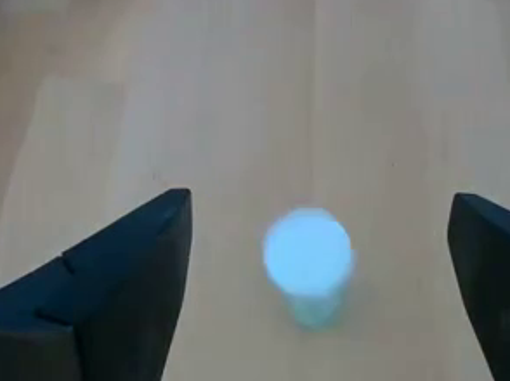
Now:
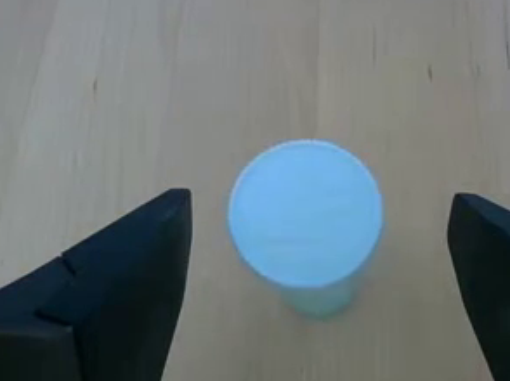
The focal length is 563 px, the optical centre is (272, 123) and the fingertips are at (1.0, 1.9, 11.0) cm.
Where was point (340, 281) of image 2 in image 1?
[328, 293]
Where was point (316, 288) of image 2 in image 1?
[311, 299]
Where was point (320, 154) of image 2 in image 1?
[317, 221]
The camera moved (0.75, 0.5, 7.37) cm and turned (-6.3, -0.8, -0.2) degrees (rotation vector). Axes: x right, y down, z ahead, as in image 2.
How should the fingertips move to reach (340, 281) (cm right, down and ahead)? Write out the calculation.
Same point in image 1: (328, 293)
Lens distortion: small
With the camera's turn undone = (328, 293) rotated by (6.3, 0.8, 0.2) degrees = (334, 228)
Shift in y = 228 − 281 = -53 px
Pixels from centre = 228 − 123 = 105 px
Depth = (focal length × move down − pixels from centre × move ahead) ÷ shift = (563 × 0.5 − 105 × 7.37) ÷ (-53) = (281.5 − 773.85) ÷ (-53) = -492.35 ÷ (-53) = 9.3 cm
Right of the camera = (x − centre x) × depth ÷ focal length = (340 − 272) × 9.3 ÷ 563 = 1.1 cm
Down from the camera = (y − centre y) × depth ÷ focal length = (281 − 123) × 9.3 ÷ 563 = 2.6 cm
Offset = (right, down, depth) − fingertips = (1.1, 2.6, 9.3) − (1.0, 1.9, 11.0) = (0.1, 0.7, -1.7) cm
Would closing now pinch that exact spot? yes
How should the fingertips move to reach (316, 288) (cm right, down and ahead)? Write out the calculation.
Same point in image 1: (311, 299)
Lens distortion: small
With the camera's turn undone = (311, 299) rotated by (6.3, 0.8, 0.2) degrees = (317, 233)
Shift in y = 233 − 288 = -55 px
Pixels from centre = 233 − 123 = 110 px
Depth = (focal length × move down − pixels from centre × move ahead) ÷ shift = (563 × 0.5 − 110 × 7.37) ÷ (-55) = (281.5 − 810.7) ÷ (-55) = -529.2 ÷ (-55) = 9.6 cm
Right of the camera = (x − centre x) × depth ÷ focal length = (316 − 272) × 9.6 ÷ 563 = 0.8 cm
Down from the camera = (y − centre y) × depth ÷ focal length = (288 − 123) × 9.6 ÷ 563 = 2.8 cm
Offset = (right, down, depth) − fingertips = (0.8, 2.8, 9.6) − (1.0, 1.9, 11.0) = (-0.2, 0.9, -1.4) cm
Would closing now pinch that exact spot? yes
